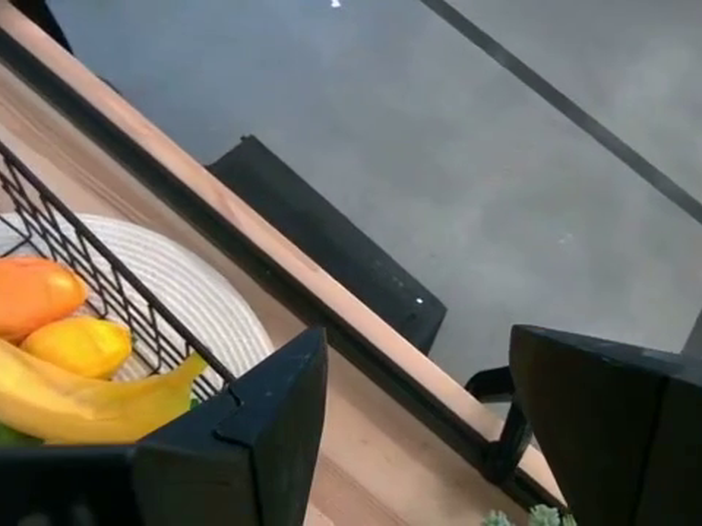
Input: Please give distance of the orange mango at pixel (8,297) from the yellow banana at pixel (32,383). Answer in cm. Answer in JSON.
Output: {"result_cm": 6.9}
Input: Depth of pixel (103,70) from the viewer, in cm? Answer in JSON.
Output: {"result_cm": 148.1}
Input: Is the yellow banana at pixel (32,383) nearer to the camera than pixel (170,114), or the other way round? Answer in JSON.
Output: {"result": "yellow banana at pixel (32,383)"}
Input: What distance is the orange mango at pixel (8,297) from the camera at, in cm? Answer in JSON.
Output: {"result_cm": 31.4}
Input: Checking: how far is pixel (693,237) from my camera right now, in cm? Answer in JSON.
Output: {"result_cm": 162.1}
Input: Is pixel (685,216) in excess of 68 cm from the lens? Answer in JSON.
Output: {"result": true}
